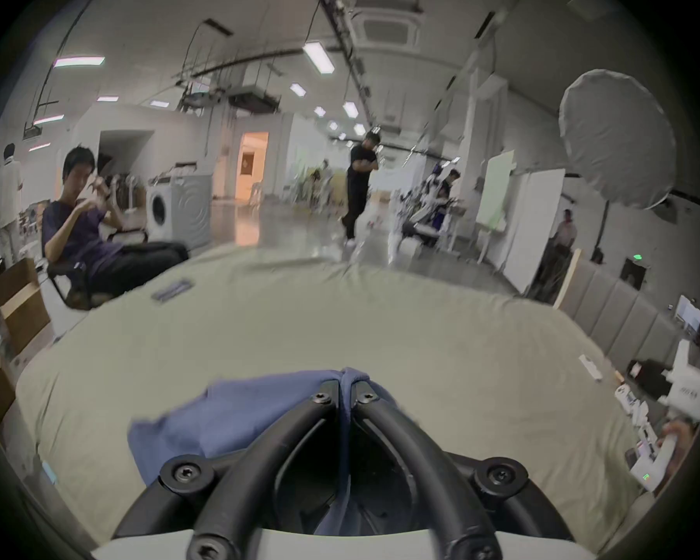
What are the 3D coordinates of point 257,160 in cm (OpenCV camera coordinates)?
(-292.4, -385.8, 603.5)

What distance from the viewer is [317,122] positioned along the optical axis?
5.96 meters

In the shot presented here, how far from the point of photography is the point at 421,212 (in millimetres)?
3840

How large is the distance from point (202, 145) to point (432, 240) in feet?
23.73

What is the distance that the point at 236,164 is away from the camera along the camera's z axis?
19.829ft

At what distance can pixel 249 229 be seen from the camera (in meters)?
3.40

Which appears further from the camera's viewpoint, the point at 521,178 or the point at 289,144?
the point at 289,144

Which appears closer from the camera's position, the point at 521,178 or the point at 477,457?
the point at 477,457

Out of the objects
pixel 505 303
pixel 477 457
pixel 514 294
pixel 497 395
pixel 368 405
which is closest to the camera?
pixel 368 405

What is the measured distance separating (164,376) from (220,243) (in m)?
2.64

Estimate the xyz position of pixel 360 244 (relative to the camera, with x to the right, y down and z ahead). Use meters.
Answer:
(0.164, -0.553, 3.413)

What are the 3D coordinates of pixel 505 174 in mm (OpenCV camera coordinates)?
(2740, -1871, 2994)

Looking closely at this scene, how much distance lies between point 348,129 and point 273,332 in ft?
24.32

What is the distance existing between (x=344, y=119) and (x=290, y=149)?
1.97 metres

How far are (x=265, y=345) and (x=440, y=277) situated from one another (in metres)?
2.50

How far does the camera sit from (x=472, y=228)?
476.7 centimetres

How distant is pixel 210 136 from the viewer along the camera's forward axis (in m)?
5.10

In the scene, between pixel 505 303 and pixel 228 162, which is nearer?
pixel 505 303

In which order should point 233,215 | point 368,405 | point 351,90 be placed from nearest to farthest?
point 368,405 < point 233,215 < point 351,90

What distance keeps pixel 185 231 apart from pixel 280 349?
88.18 inches

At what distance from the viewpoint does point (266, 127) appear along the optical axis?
18.478 feet

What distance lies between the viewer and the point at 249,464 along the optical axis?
0.05m

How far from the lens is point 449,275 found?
270.9cm
